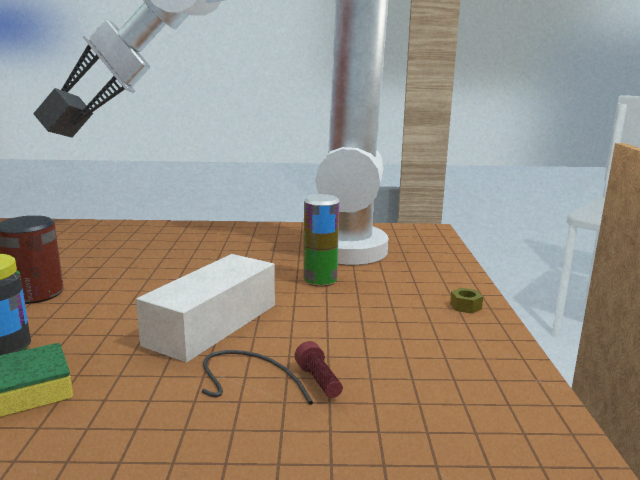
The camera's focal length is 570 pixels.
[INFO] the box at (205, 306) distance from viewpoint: 67.3 cm
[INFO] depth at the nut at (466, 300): 79.1 cm
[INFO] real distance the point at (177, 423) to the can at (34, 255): 37.5 cm
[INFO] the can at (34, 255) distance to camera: 78.4 cm
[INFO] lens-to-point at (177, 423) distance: 55.5 cm
